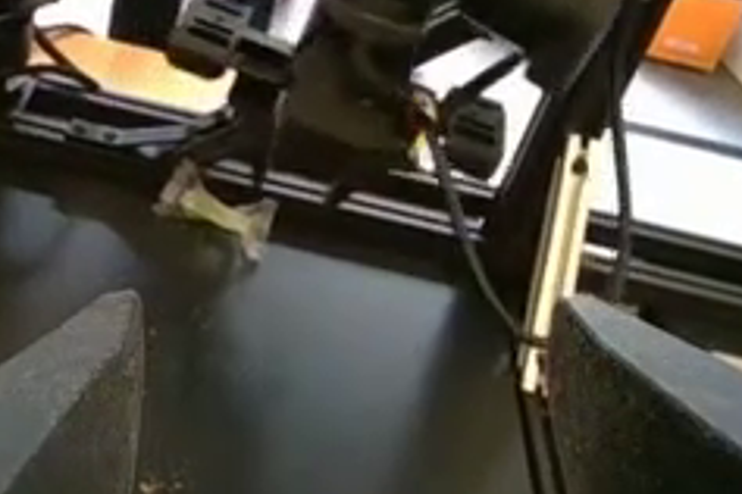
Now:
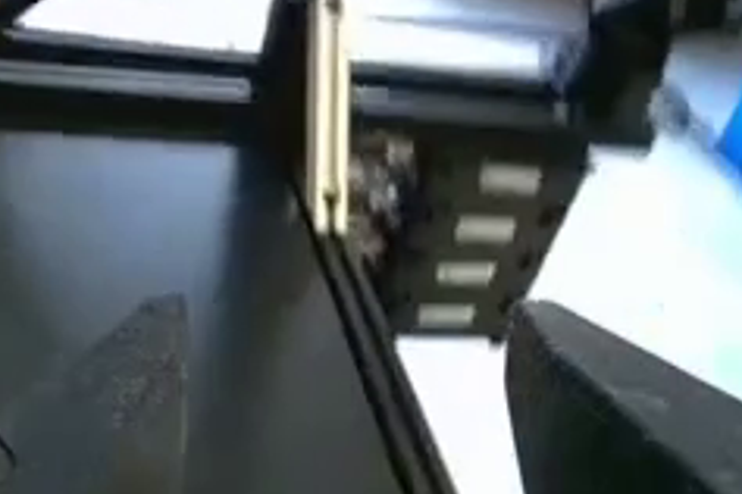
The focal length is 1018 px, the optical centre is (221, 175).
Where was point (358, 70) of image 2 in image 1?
[596, 223]
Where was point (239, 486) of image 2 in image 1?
out of view
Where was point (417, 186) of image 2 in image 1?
hidden
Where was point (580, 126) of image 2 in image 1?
out of view
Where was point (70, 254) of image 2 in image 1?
[279, 373]
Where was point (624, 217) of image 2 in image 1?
out of view
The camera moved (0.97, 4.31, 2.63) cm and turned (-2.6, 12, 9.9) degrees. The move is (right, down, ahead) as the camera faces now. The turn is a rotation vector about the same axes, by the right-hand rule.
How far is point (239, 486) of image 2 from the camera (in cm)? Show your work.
In image 1: out of view, so can't triangulate
Depth by eye ≈ 41.4 cm
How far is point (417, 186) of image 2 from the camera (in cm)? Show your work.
In image 1: hidden, so can't triangulate
Depth by eye ≈ 69.6 cm
